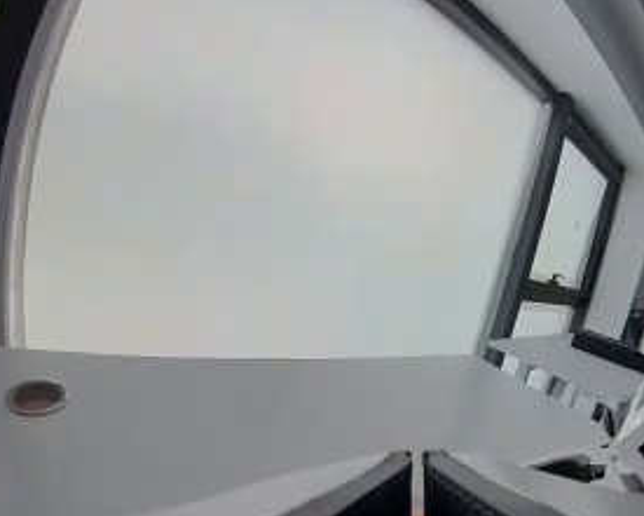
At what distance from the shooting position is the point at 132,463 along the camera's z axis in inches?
11.32

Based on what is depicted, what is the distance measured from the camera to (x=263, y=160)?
2.855ft

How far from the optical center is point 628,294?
5.023ft

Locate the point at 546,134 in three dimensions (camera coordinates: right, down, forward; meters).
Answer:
(0.929, -0.551, 1.265)

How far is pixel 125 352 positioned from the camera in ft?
2.68

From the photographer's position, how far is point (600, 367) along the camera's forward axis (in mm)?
885

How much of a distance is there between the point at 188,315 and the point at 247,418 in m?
0.53

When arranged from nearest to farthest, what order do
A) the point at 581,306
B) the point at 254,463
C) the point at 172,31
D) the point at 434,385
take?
the point at 254,463 < the point at 434,385 < the point at 172,31 < the point at 581,306

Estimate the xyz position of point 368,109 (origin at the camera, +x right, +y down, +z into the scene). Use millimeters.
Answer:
(118, -419, 956)

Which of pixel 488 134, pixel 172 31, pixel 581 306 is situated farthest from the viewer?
pixel 581 306

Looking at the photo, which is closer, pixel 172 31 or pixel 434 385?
pixel 434 385

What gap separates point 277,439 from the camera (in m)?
0.37

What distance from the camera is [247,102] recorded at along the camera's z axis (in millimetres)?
818

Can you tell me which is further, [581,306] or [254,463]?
[581,306]

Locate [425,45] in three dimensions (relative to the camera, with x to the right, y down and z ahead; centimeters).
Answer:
(28.7, -66.6, 97.9)

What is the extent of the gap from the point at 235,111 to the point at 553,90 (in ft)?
4.19

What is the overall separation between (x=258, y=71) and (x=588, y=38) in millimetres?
995

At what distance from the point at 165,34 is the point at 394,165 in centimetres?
68.3

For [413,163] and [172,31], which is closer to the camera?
[172,31]

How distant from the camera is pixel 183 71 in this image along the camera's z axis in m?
0.74

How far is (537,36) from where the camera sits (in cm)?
93.5

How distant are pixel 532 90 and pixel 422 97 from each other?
0.60m

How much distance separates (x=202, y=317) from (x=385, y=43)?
885 millimetres
